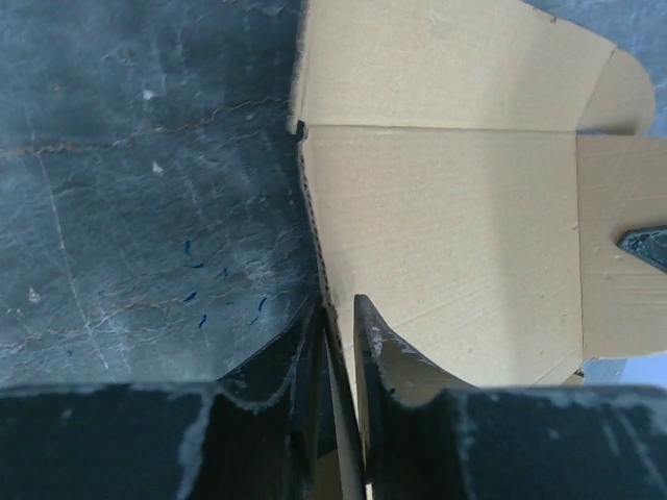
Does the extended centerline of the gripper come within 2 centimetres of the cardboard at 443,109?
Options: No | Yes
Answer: No
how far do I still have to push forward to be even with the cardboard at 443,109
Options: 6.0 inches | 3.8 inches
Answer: 3.8 inches
